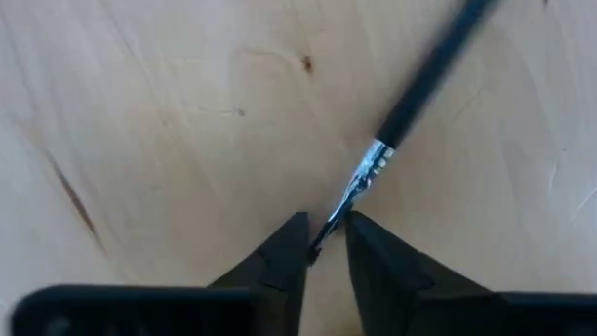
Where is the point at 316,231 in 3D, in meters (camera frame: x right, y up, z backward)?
(0.006, -0.021, -0.103)

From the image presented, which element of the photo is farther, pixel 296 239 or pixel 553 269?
pixel 553 269

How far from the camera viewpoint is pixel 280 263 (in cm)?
6.8

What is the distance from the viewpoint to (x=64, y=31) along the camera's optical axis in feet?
0.281

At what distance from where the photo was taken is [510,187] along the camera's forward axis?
10.0cm

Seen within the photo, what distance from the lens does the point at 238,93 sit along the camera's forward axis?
3.58 inches

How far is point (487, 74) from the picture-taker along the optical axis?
90 mm

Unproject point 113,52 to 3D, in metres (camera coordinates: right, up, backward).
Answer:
(-0.051, 0.032, -0.087)

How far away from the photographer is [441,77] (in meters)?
0.090

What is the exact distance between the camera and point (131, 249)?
0.105 meters

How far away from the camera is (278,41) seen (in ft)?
0.286

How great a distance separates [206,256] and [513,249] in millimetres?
105

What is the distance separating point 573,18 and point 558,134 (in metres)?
0.033

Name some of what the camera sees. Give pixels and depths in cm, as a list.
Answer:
- dark-handled brush (413, 102): 9.2 cm

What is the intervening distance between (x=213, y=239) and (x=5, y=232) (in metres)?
0.068

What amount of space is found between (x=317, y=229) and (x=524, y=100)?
73 millimetres

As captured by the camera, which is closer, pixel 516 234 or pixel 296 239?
pixel 296 239
